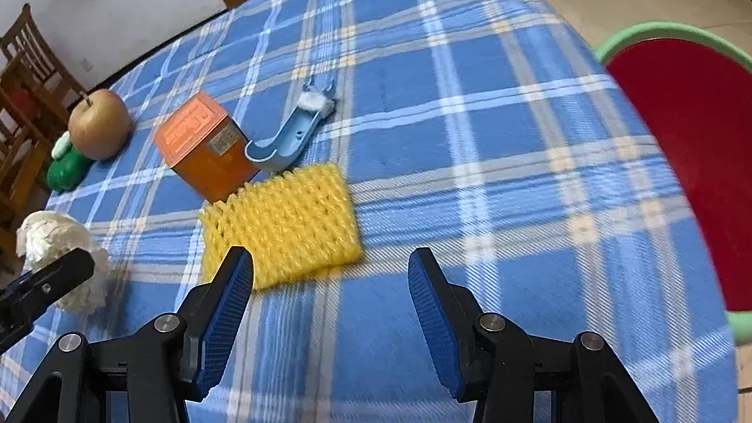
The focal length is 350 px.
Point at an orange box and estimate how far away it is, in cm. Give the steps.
Position in the image: (201, 143)
Endpoints: (178, 175), (236, 124)
Apparent size = √((236 - 178)² + (175 - 124)²) = 77 px
Physical size ≈ 4.2 cm
Depth = focal length × physical size / apparent size = 350 × 4.2 / 77 = 19.1 cm
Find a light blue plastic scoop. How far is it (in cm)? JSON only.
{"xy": [277, 153], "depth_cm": 19.2}
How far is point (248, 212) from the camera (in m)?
0.172
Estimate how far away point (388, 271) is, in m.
0.144
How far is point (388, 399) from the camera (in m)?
0.110
